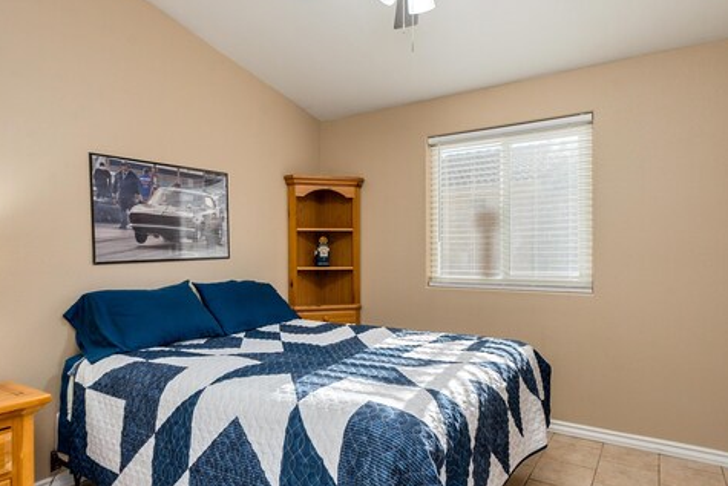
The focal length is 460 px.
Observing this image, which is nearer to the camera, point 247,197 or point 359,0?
point 359,0

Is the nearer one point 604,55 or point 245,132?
point 604,55

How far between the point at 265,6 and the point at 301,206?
1722mm

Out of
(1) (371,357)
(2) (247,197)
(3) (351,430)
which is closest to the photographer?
(3) (351,430)

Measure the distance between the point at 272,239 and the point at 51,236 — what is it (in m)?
1.63

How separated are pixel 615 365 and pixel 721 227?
40.7 inches

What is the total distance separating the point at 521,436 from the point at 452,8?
2363mm

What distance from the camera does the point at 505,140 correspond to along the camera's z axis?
3.41 metres

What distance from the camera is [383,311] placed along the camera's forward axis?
12.8 ft

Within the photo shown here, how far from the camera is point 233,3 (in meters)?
2.93

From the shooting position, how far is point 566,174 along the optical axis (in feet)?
10.3

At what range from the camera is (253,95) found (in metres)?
3.74

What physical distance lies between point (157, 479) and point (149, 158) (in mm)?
1944

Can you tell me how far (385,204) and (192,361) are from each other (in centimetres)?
221

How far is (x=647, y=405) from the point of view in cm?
276

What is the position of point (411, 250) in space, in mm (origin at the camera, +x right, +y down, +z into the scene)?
(398, 69, 3769)

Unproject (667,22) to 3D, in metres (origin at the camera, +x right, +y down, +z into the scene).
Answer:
(1.69, -1.22, 2.54)

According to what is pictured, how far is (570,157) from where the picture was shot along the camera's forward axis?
3.13 meters

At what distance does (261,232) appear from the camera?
3772mm

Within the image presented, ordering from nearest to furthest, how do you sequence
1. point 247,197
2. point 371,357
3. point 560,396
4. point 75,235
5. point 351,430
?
point 351,430 → point 371,357 → point 75,235 → point 560,396 → point 247,197

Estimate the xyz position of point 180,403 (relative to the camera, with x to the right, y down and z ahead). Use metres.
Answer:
(-0.72, 0.64, 1.80)

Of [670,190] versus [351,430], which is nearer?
[351,430]

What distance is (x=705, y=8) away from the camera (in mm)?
2400
